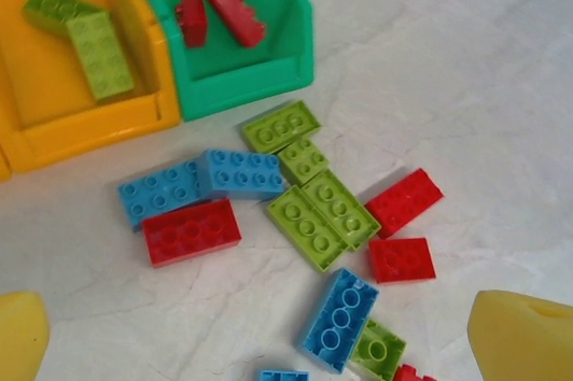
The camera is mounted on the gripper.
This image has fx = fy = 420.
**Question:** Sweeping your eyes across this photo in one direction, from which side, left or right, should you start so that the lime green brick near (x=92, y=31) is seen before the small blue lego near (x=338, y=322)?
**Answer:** Left

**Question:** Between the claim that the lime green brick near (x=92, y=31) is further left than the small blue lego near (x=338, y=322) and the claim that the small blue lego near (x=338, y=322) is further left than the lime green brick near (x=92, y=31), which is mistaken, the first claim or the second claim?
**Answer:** The second claim

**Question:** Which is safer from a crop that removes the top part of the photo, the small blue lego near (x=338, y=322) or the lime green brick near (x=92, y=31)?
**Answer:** The small blue lego

